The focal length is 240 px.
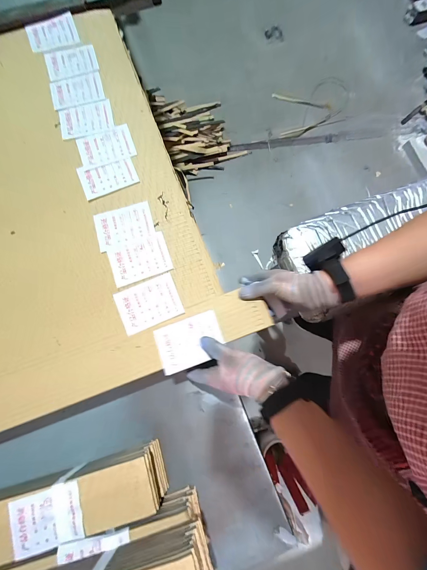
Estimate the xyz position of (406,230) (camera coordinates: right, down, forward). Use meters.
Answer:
(0.273, -0.077, 0.343)

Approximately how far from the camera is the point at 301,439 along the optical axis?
29.2 cm

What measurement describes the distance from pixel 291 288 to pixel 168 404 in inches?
11.96

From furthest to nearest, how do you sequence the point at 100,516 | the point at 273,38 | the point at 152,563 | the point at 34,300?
the point at 273,38 > the point at 34,300 > the point at 100,516 > the point at 152,563

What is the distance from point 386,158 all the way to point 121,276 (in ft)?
5.493

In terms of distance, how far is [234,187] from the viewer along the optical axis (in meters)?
1.394

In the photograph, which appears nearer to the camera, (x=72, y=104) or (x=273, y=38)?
(x=72, y=104)

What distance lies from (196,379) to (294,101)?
1.657 metres

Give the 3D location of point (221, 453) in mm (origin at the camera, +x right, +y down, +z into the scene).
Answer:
(14, 299, 429)

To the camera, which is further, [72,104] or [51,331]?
[72,104]

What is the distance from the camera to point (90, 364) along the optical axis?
0.401 meters

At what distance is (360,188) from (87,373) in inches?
66.31

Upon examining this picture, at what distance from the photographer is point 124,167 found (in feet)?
1.510

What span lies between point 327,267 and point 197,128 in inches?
46.89

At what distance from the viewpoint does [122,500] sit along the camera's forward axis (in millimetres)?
366

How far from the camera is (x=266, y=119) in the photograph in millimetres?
1358

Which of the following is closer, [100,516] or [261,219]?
[100,516]

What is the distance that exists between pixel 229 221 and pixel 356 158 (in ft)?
2.655

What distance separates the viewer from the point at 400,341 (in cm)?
25.6

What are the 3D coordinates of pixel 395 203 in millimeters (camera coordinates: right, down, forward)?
(390, -175, 520)

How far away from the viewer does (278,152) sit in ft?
4.499

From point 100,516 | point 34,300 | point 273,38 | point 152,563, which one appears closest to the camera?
point 152,563

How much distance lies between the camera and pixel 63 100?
482 mm
